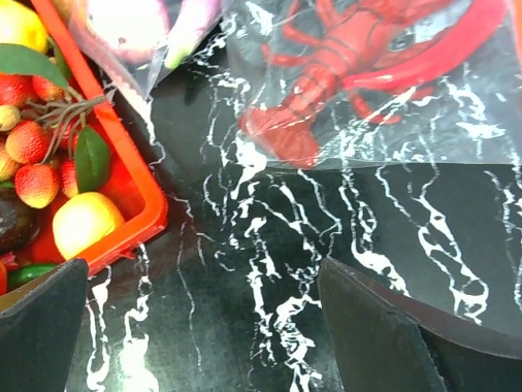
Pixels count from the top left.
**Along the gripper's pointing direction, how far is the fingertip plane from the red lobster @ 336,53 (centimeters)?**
27.6 centimeters

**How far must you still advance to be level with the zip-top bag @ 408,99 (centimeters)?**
23.0 centimeters

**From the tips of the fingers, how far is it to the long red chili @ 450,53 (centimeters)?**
34.0 centimeters

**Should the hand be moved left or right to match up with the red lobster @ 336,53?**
right

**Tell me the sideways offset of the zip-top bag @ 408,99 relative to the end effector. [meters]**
right: 0.185 meters

